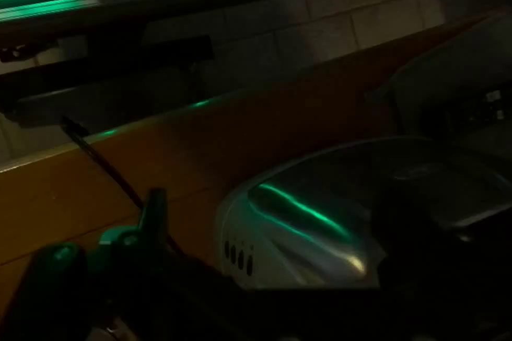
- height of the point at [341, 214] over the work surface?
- Its height is 11.2 cm.
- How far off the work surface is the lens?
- The camera is at 37.6 cm.
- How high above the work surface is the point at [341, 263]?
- Its height is 14.2 cm.
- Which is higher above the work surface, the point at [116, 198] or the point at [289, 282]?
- It's the point at [289, 282].
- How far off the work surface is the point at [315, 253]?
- It's 12.9 cm up.
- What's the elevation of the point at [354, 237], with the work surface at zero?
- It's 13.5 cm up.
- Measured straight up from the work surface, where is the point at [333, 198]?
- It's 9.3 cm up.
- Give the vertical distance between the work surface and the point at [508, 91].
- Its height is 3.7 cm.
